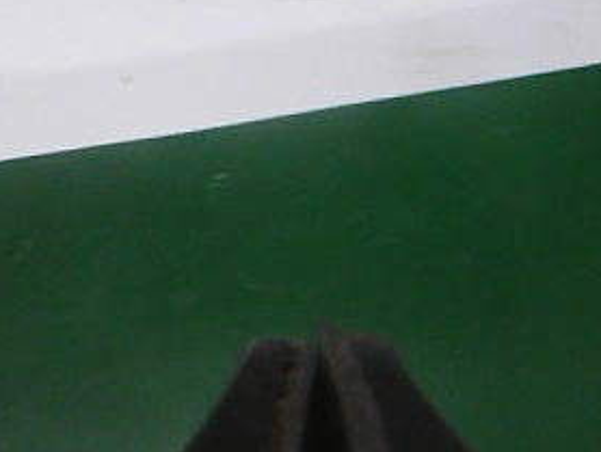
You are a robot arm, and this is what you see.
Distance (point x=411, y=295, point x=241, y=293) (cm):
4.9
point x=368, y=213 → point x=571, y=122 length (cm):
7.1
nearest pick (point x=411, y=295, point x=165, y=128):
point x=411, y=295
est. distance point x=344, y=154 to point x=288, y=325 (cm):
5.6
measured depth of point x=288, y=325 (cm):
30.5
